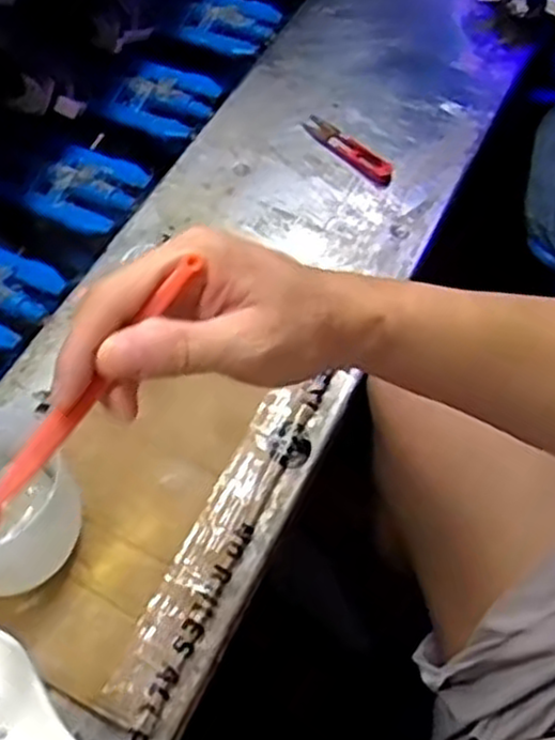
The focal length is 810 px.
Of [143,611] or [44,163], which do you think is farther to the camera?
[44,163]

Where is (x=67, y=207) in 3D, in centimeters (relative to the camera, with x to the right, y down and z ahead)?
(-19.2, -14.8, 71.8)

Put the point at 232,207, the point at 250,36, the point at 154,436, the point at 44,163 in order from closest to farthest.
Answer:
the point at 154,436 < the point at 232,207 < the point at 44,163 < the point at 250,36

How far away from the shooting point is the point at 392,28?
0.81 meters

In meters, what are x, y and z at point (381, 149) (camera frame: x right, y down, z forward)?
(0.094, -0.201, 0.722)

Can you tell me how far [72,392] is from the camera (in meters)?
0.32

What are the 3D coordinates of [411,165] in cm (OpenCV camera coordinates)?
(11.8, -18.3, 71.0)

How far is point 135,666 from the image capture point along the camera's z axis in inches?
19.37

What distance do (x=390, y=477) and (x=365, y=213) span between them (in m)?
0.23

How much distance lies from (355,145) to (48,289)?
0.988 feet

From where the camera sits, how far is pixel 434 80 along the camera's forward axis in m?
0.77

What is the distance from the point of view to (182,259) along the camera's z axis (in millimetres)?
320

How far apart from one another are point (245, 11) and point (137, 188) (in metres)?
0.29

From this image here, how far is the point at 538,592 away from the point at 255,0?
0.69 metres

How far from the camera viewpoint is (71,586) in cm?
52.1

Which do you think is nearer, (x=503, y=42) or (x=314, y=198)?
(x=314, y=198)

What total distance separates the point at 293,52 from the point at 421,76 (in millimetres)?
128

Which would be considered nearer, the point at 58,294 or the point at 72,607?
the point at 72,607

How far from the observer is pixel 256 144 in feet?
2.37

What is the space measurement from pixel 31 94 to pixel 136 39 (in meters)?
0.16

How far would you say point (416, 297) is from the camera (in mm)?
366

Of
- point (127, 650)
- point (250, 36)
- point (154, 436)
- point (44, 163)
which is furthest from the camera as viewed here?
point (250, 36)

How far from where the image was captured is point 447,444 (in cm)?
57.1
